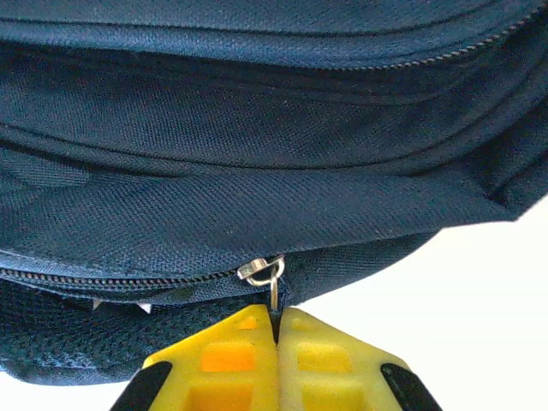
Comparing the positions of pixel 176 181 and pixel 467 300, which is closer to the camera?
pixel 176 181

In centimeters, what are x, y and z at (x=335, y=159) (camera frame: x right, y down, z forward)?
(2.0, -1.4, 10.5)

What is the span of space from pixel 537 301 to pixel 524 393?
1.59 inches

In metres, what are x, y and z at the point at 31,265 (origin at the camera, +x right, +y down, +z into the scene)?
(-0.065, 0.016, 0.090)

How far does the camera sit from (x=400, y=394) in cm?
5.5

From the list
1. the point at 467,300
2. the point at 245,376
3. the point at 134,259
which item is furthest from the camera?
the point at 467,300

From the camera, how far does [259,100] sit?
9.9cm

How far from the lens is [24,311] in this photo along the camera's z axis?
115 mm

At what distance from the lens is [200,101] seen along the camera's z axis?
9.8 cm

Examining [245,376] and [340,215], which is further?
[340,215]

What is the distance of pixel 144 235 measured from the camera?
0.304 ft

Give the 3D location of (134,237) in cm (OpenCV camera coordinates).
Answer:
(-3.8, 0.9, 9.3)

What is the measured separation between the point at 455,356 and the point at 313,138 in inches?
4.58

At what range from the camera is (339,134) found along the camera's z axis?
104 millimetres

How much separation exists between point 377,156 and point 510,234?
0.256 ft

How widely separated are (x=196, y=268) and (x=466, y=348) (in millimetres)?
125

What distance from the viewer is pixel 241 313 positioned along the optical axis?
86 millimetres

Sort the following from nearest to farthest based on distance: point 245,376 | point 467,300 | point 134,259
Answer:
point 245,376 → point 134,259 → point 467,300

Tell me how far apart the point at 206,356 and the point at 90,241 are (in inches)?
1.91

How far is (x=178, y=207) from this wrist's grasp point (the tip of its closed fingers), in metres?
0.043

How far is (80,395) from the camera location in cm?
16.5

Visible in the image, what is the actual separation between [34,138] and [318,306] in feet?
0.401

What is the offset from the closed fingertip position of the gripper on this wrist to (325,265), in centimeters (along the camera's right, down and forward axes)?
(1.7, -1.3, 1.9)

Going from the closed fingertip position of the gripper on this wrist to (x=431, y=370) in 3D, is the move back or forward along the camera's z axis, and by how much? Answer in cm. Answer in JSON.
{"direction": "forward", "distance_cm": 5.2}

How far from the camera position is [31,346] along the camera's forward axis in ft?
0.371

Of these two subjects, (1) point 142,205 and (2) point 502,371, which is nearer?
(1) point 142,205

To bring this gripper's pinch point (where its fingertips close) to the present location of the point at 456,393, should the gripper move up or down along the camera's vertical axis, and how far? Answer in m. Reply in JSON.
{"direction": "down", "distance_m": 0.049}
